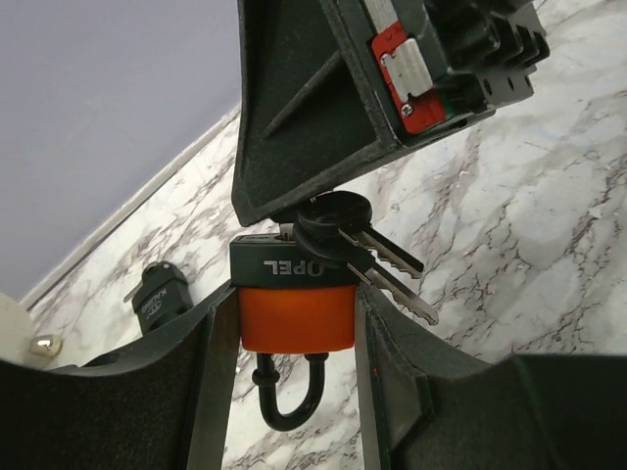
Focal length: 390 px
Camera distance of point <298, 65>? 0.105m
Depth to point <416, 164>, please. 0.322m
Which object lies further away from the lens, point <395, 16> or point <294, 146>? Point <294, 146>
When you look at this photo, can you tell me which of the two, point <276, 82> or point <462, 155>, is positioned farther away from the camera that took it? Point <462, 155>
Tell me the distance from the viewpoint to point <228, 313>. 0.117m
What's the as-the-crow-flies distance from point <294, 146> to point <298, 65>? 0.022m
